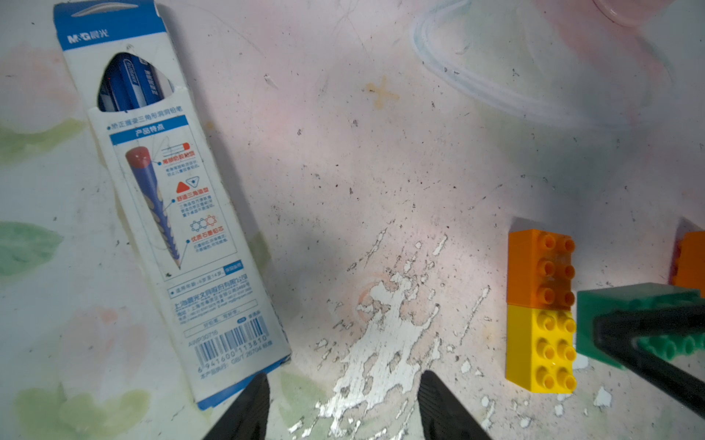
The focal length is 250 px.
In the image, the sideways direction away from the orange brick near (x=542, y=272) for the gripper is left.
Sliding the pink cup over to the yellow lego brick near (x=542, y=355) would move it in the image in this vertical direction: down.
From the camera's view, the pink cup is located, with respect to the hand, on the right.
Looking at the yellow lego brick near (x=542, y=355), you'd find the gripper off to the left in this shot.
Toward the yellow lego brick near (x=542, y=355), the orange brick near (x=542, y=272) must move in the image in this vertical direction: down.
